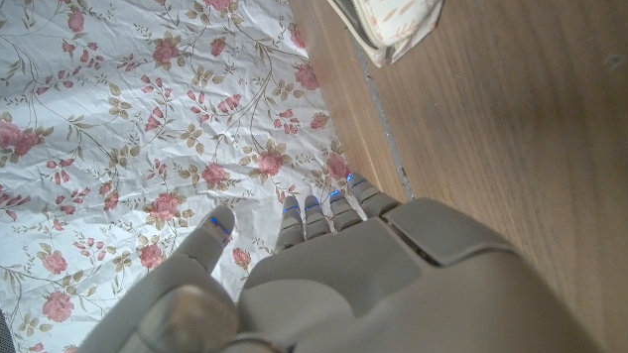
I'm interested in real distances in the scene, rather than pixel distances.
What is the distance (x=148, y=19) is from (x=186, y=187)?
14.25 inches

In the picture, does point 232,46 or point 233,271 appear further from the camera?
point 232,46

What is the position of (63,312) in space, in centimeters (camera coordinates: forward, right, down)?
(46.0, -53.5, 26.8)

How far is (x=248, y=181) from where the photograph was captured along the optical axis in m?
0.487

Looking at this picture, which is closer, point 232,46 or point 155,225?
point 155,225

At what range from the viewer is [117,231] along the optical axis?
459mm

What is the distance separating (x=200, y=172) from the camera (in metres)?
0.485

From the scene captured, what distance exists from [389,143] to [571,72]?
182 millimetres

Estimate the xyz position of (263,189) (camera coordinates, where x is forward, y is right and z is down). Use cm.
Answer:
(48.8, -11.2, 2.8)

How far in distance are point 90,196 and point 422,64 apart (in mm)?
637

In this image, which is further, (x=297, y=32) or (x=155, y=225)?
(x=297, y=32)

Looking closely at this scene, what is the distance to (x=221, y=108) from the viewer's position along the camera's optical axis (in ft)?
1.632

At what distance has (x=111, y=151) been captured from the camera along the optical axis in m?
0.481

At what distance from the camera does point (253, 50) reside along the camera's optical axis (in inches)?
20.24

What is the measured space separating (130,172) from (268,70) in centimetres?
36.5

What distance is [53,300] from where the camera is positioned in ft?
1.518

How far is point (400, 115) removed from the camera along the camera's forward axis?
0.231 m

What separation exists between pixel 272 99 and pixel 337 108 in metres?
0.158

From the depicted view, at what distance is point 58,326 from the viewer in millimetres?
459

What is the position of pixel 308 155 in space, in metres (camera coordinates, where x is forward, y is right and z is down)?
(0.509, -0.014, -0.044)

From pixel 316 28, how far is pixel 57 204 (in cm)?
62.0
